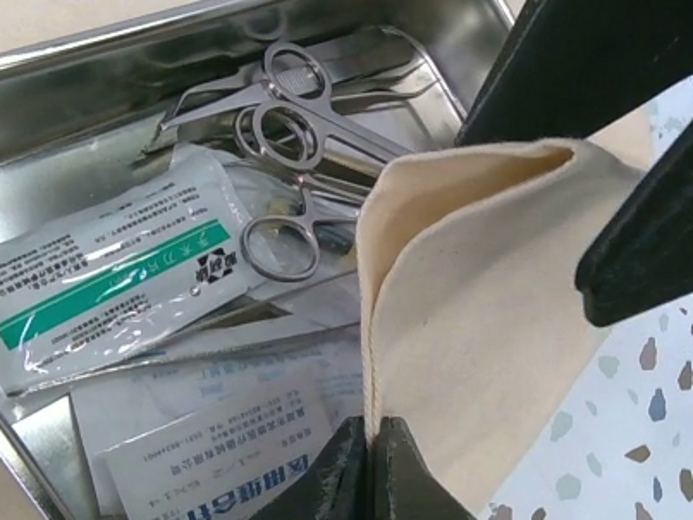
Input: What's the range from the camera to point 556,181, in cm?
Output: About 13.0 cm
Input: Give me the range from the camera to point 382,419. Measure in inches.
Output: About 5.4 in
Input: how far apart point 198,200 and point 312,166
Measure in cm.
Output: About 4.4 cm
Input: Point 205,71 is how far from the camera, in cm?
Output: About 24.2 cm
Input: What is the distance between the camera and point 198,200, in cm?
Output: About 22.2 cm
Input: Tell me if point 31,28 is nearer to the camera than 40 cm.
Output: Yes
